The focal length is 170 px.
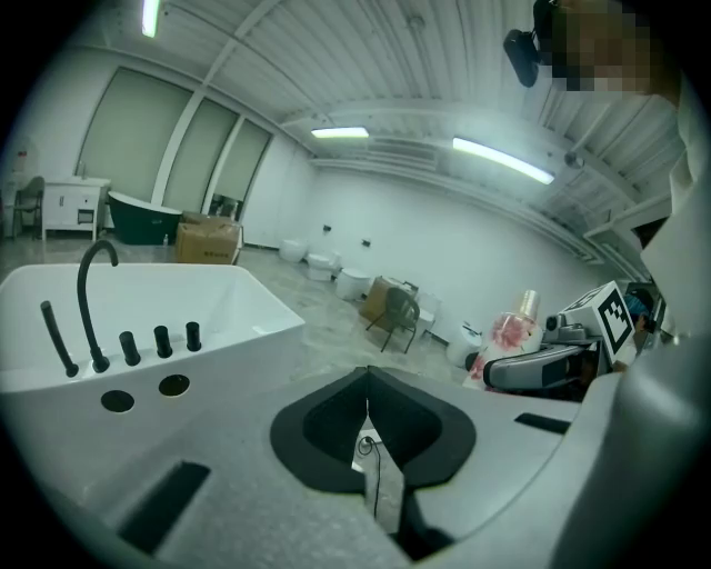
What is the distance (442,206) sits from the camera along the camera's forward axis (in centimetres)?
280.9

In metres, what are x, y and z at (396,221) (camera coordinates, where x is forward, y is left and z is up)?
(3.225, -0.710, 1.277)

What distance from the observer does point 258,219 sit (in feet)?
11.523

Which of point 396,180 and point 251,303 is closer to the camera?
point 251,303

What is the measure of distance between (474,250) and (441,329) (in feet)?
5.103

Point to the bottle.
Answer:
(510, 330)

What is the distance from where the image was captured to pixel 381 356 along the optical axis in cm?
181.0

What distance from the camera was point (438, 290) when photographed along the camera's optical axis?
2.921 metres

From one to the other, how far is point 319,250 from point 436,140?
3.310m

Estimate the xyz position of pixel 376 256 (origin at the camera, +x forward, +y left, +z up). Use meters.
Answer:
(3.447, -0.318, 0.600)

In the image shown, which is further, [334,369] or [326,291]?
[326,291]

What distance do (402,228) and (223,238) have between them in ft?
9.934

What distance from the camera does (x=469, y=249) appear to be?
104.37 inches

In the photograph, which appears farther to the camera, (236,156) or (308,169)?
(308,169)

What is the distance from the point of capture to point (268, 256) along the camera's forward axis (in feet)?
11.548

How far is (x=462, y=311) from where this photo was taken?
2.726 metres

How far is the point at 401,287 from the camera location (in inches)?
110.48

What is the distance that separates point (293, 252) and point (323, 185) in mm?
1989
